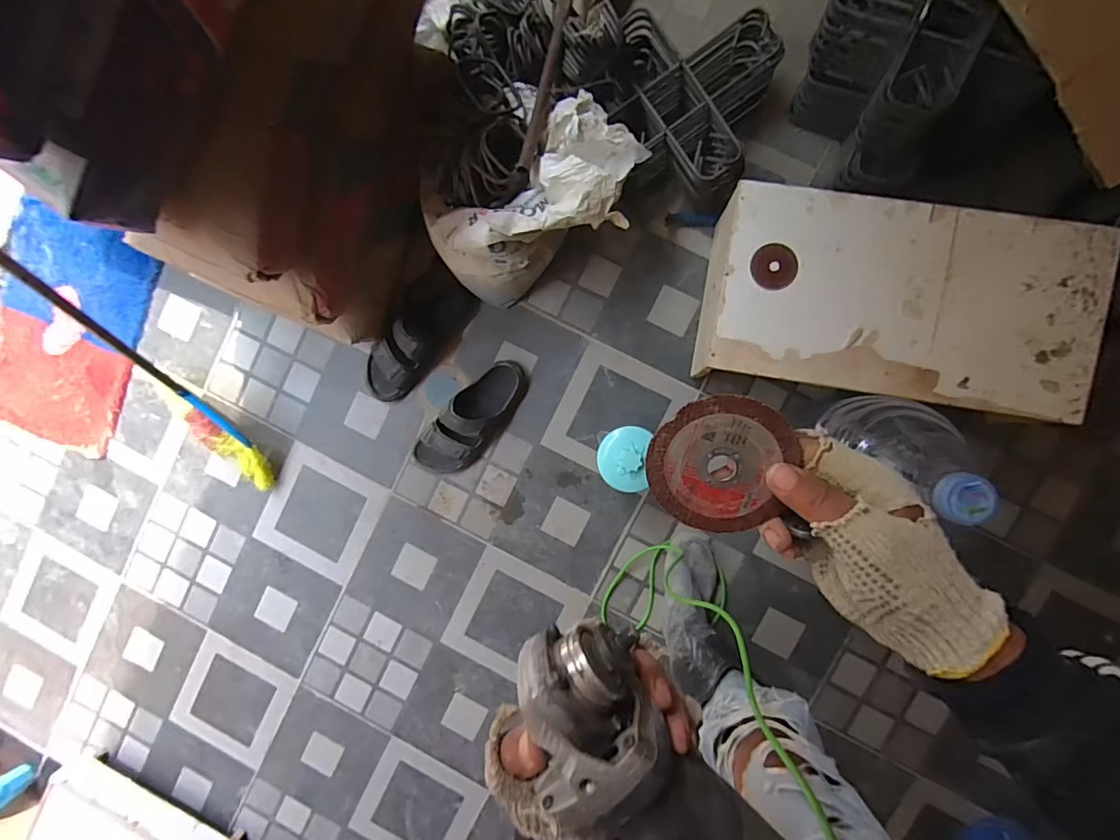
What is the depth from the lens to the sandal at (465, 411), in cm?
105.6
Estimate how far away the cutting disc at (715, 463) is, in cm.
30.4
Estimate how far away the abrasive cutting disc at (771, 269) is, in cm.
83.2
